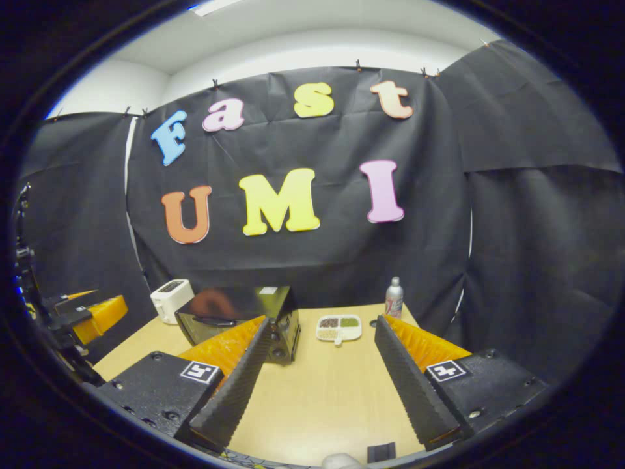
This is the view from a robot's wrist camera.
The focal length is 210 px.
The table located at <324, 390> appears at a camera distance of 0.38 metres.
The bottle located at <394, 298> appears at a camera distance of 0.62 metres.
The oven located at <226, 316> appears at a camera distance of 0.48 metres.
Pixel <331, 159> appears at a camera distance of 0.85 metres.
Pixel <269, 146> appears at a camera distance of 0.87 metres.
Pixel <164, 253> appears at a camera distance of 0.91 metres.
